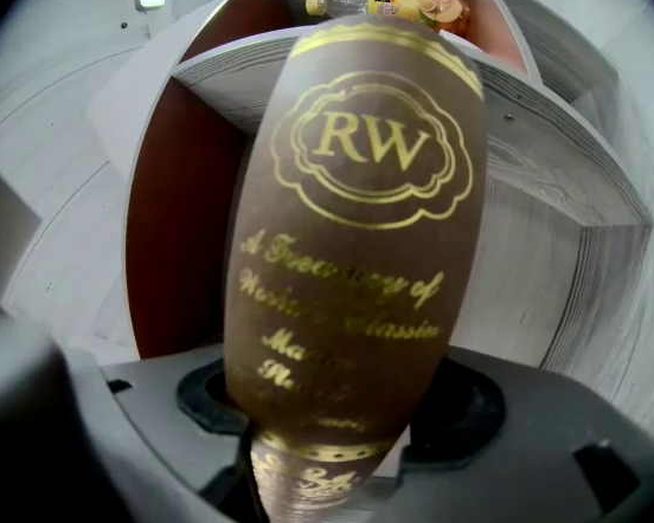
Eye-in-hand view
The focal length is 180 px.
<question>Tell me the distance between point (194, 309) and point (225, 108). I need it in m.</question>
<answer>About 0.237 m.</answer>
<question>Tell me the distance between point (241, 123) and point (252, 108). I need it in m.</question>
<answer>About 0.042 m.</answer>
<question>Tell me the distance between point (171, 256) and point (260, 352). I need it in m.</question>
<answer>About 0.164 m.</answer>
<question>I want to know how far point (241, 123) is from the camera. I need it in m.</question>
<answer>About 0.172 m.</answer>
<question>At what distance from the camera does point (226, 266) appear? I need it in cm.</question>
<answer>About 23.4 cm.</answer>
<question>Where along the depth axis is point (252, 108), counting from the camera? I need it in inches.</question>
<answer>About 5.6 in.</answer>
